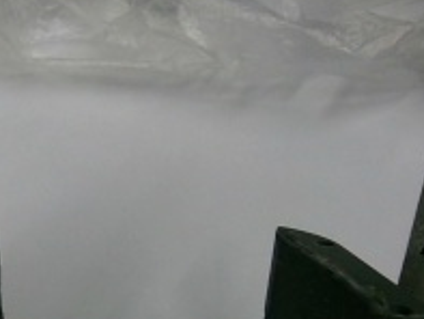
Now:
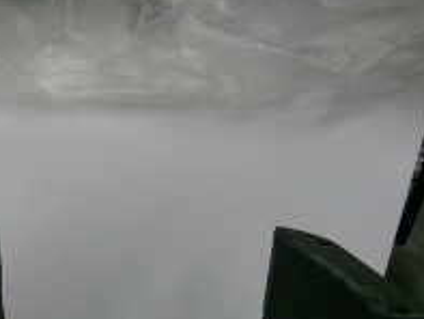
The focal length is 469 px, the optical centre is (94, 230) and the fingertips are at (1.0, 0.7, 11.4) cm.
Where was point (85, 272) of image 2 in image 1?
[86, 264]
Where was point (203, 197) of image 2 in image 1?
[205, 185]
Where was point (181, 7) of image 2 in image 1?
out of view
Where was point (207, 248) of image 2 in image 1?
[212, 240]
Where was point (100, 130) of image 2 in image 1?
[94, 106]
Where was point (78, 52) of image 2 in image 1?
[70, 21]
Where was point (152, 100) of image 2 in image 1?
[148, 77]
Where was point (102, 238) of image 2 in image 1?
[102, 227]
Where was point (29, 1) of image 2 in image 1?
out of view
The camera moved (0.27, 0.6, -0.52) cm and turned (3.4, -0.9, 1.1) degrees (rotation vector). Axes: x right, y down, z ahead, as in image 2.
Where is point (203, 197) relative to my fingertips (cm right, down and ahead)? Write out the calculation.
Match in image 1: (205, 185)
Lens distortion: small
With the camera's turn undone = (205, 185) rotated by (-3.4, 0.9, -1.1) degrees = (212, 211)
Parallax in y = 211 - 197 = 14 px
Pixels from centre = 211 - 230 = -19 px
Depth = (focal length * move down - pixels from centre * move ahead) / parallax = (469 * 0.6 - (-19) * (-0.52)) / 14 = (281.4 - 9.88) / 14 = 271.52 / 14 = 19.4 cm
Right of the camera = (x - centre x) * depth / focal length = (203 - 94) * 19.4 / 469 = 4.5 cm
Down from the camera = (y - centre y) * depth / focal length = (197 - 230) * 19.4 / 469 = -1.4 cm
From the fingertips = (right, down, depth) - fingertips = (4.5, -1.4, 19.4) - (1.0, 0.7, 11.4) = (3.5, -2.1, 8.0) cm
If I closed now, would that point be between the fingertips? no
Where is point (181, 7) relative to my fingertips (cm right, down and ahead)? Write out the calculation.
Match in image 1: out of view, so can't triangulate
Depth ~ 25.7 cm
Right of the camera = (x - centre x) * depth / focal length = (181 - 94) * 25.7 / 469 = 4.8 cm
Down from the camera = (y - centre y) * depth / focal length = (7 - 230) * 25.7 / 469 = -12.2 cm
From the fingertips = (right, down, depth) - fingertips = (4.8, -12.2, 25.7) - (1.0, 0.7, 11.4) = (3.8, -12.9, 14.3) cm
If I closed now, would that point be between the fingertips? no
